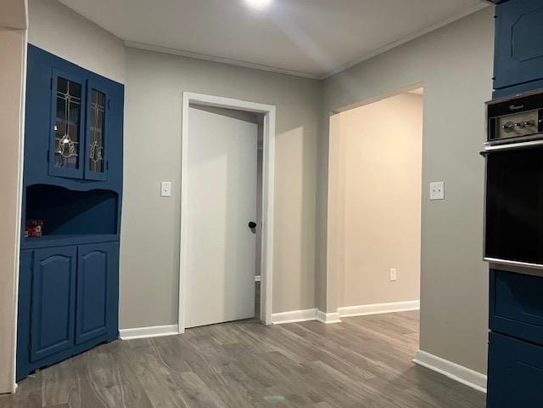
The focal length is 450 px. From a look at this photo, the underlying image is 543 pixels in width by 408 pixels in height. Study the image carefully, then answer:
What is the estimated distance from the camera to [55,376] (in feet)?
9.12

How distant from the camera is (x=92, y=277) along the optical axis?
10.7 ft

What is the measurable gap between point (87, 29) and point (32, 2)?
45cm

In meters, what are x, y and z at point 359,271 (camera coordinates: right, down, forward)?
(0.90, 0.69, 4.63)

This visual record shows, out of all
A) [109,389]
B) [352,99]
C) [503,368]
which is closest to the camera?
[503,368]

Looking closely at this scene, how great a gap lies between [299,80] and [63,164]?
2.34m

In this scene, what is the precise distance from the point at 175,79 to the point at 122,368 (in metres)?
2.28

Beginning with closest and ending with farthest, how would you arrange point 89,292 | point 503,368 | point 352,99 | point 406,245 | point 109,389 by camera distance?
point 503,368 < point 109,389 < point 89,292 < point 352,99 < point 406,245

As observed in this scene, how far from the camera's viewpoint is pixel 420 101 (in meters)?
5.01

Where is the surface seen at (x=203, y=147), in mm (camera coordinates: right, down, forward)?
(-613, -506, 4047)

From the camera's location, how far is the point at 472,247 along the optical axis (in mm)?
2824

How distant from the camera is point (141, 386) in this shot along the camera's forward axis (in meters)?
2.67

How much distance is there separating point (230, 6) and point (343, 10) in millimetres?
728

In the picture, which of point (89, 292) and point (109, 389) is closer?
point (109, 389)

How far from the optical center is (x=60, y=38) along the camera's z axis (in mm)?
2998

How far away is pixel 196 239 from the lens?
4004 millimetres

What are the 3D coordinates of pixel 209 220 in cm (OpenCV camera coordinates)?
(-56, 15, 408)

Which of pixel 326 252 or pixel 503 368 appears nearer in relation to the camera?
pixel 503 368

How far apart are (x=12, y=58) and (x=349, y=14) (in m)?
2.06

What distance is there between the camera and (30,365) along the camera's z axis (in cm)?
277

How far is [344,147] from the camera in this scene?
4.52 meters

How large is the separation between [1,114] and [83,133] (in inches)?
27.2

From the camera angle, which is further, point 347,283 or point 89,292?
point 347,283
